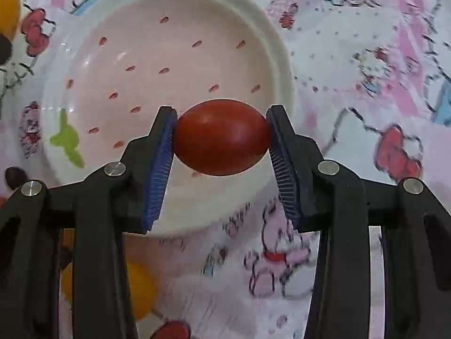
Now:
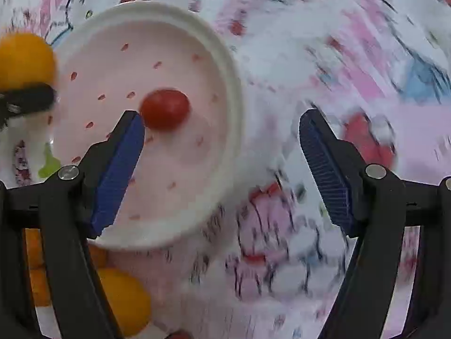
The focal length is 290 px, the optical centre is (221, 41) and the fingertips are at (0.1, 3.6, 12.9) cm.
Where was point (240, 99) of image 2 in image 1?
[288, 94]
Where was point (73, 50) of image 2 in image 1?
[107, 14]
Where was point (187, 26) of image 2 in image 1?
[237, 9]
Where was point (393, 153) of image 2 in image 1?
[419, 168]
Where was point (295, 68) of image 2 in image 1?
[340, 70]
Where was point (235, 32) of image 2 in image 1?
[284, 24]
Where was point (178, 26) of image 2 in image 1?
[228, 8]
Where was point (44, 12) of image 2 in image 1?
out of view
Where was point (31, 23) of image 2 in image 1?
out of view
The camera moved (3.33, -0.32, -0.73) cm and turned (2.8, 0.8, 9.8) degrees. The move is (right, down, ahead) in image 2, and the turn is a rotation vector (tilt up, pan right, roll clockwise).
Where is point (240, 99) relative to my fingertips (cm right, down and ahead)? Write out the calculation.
Match in image 1: (288, 94)
Lens distortion: small
Without the rotation = (288, 94) rotated by (-2.8, -0.8, -9.8) degrees = (294, 97)
Disparity in x = 294 - 240 = 54 px
Pixels from centre = 294 - 221 = 73 px
Depth = (focal length * move right - pixels from centre * move ahead) / disparity = (290 * 3.33 - 73 * (-0.73)) / 54 = (965.7 - (-53.29)) / 54 = 1018.99 / 54 = 18.9 cm
Right of the camera = (x - centre x) * depth / focal length = (240 - 221) * 18.9 / 290 = 1.2 cm
Down from the camera = (y - centre y) * depth / focal length = (99 - 41) * 18.9 / 290 = 3.8 cm
From the fingertips = (right, down, depth) - fingertips = (1.2, 3.8, 18.9) - (0.1, 3.6, 12.9) = (1.1, 0.2, 6.0) cm
Between the fingers? no
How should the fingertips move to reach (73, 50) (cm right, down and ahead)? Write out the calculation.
Match in image 1: (107, 14)
Lens distortion: too large to triangulate
Depth by eye: about 24.7 cm
Right of the camera: about -13.8 cm
Down from the camera: about 0.8 cm
From the fingertips = (right, down, depth) - fingertips = (-13.8, 0.8, 24.7) - (0.1, 3.6, 12.9) = (-13.9, -2.8, 11.8) cm
Between the fingers? no
